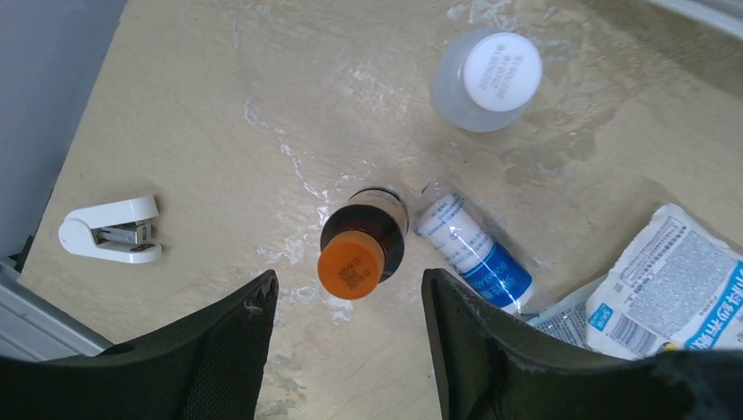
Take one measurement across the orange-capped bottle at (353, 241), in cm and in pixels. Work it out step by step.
Physical size ≈ 4.3 cm
Endpoints: (320, 236), (403, 250)
Size in the image = √((403 − 320)² + (250 − 236)²) = 84 px
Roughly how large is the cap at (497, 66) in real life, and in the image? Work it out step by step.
Physical size ≈ 2.8 cm
Endpoints: (476, 45), (529, 98)
Size in the image = √((529 − 476)² + (98 − 45)²) = 75 px
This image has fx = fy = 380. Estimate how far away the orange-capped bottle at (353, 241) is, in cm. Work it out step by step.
Depth = focal length × physical size ÷ size in the image = 380 × 4.3 ÷ 84 = 19.5 cm
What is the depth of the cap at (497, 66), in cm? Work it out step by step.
Depth = focal length × physical size ÷ size in the image = 380 × 2.8 ÷ 75 = 14.2 cm
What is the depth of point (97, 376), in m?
0.05
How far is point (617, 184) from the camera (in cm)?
23.5
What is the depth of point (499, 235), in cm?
25.1
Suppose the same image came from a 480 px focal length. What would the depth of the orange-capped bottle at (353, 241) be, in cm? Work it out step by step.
Depth = focal length × physical size ÷ size in the image = 480 × 4.3 ÷ 84 = 24.6 cm
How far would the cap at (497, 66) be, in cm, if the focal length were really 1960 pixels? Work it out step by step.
Depth = focal length × physical size ÷ size in the image = 1960 × 2.8 ÷ 75 = 73.2 cm
